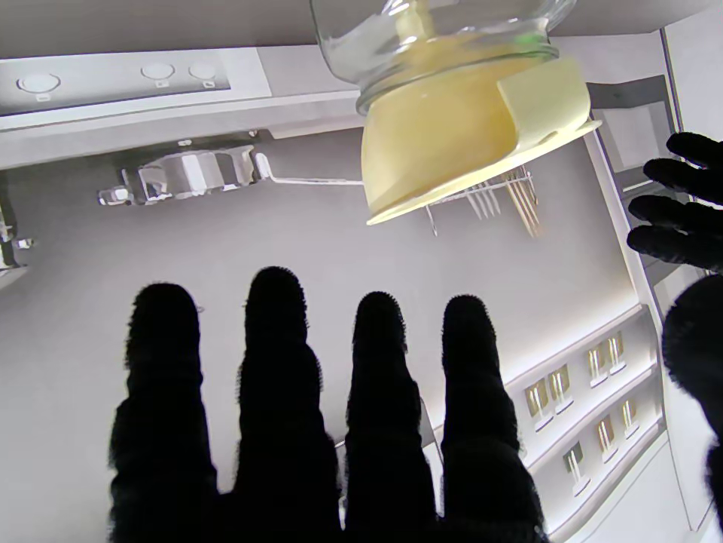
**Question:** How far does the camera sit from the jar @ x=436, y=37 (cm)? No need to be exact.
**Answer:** 16

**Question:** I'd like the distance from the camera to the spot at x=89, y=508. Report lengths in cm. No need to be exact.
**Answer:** 34

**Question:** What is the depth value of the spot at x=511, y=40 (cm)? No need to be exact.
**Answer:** 16

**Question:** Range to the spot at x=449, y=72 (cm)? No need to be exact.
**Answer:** 16

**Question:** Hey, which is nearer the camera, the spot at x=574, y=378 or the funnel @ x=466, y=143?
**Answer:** funnel @ x=466, y=143

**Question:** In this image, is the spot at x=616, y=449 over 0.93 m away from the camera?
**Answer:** No.

